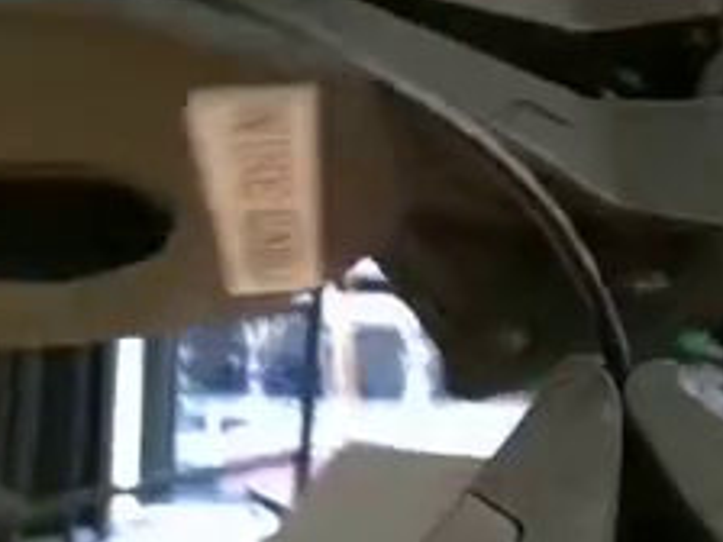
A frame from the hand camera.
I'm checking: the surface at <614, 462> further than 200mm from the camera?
Nope.
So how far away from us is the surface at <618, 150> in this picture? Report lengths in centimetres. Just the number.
13.3
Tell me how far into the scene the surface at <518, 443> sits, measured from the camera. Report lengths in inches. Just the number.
3.3
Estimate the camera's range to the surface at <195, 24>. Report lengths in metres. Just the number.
0.078
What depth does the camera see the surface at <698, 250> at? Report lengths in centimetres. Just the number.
13.3
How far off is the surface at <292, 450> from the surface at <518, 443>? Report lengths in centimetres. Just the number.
340.1
